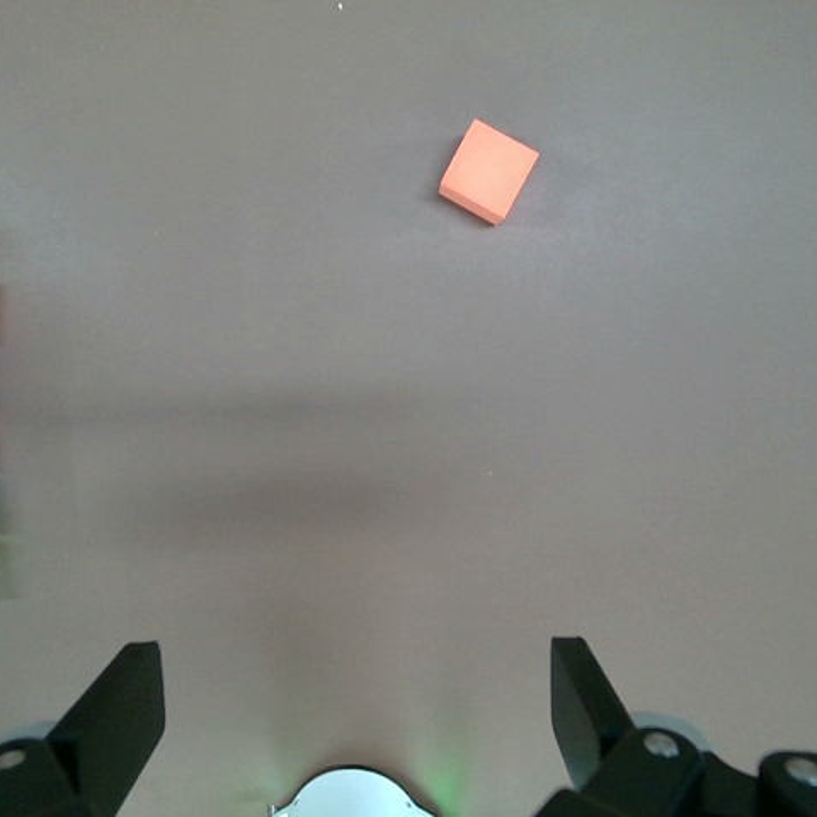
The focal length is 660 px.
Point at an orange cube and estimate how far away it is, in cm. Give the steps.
Pixel: (489, 169)
Edges: (468, 208), (506, 136)
Size in the image = sqrt((506 - 468)**2 + (208 - 136)**2) = 81 px
Actual size ~ 6.5 cm
Distance = focal length * actual size / size in the image = 660 * 6.5 / 81 = 53.0 cm
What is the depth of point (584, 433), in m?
0.646
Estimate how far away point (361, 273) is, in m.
0.627
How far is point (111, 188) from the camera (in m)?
0.621
